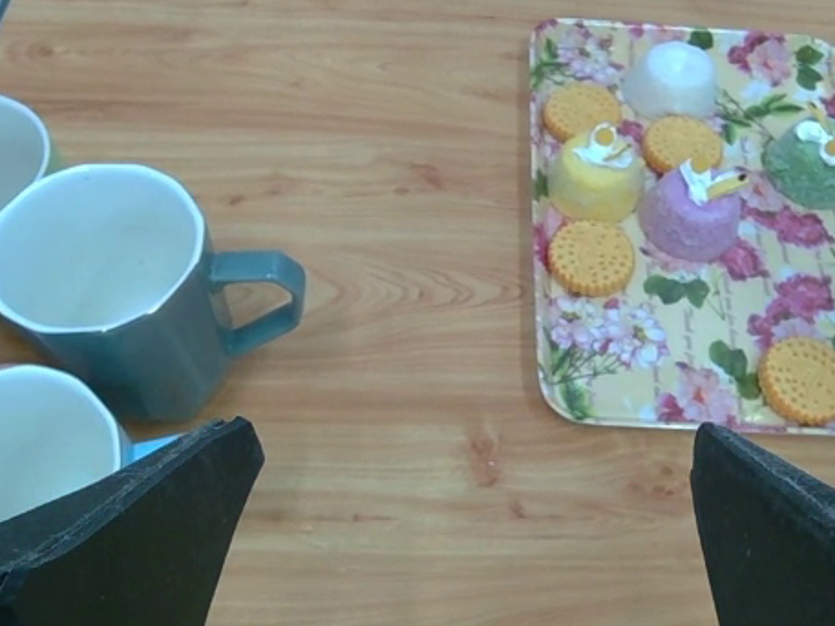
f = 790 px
After a horizontal flip (left swapped with right), which half of the image would the white cake seen at (669, 83) be in, left or right?
left
In the camera image, does the white cake seen at (669, 83) fail to be on the gripper's right?
no
